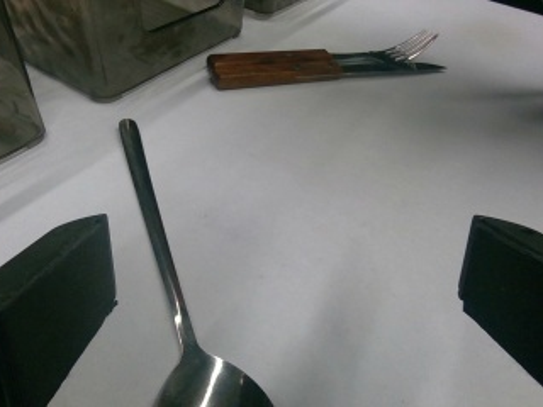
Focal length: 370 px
### How far is the wooden-handled knife at (275,68) beyond pixel (501,273) as seen from the camera?
(A) 17.9 cm
(B) 36.1 cm
(A)

### How far is pixel (452,66) beyond pixel (111,324) as seen from the camera?
(A) 2.3 cm
(B) 20.3 cm
(C) 4.8 cm
(D) 9.8 cm
(B)

### How far is pixel (457,117) beyond the spoon at (162,255) as seen from the camera?
(A) 64.9 cm
(B) 37.0 cm
(C) 12.0 cm
(D) 21.1 cm
(C)

### How far is pixel (309,22) beyond pixel (2,53) as seen from the camera?
(A) 10.6 cm
(B) 20.3 cm
(B)

